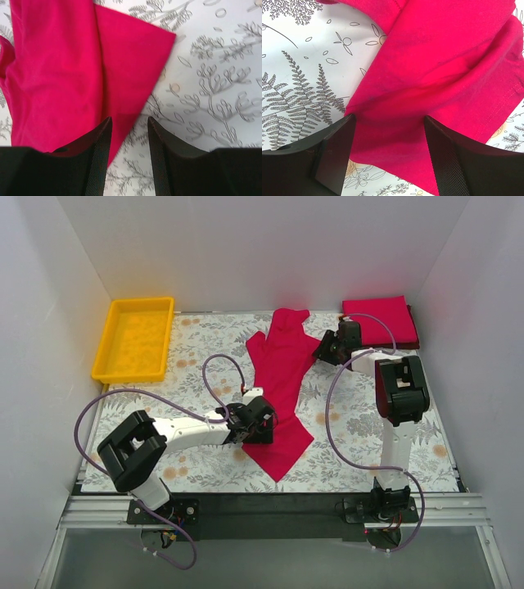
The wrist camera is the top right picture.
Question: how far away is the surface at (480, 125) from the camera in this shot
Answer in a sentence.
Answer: The camera is 184 mm from the surface at (480, 125).

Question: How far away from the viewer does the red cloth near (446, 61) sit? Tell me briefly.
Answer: Close to 136 mm.

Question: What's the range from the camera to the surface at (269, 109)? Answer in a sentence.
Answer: It's about 138 mm away.

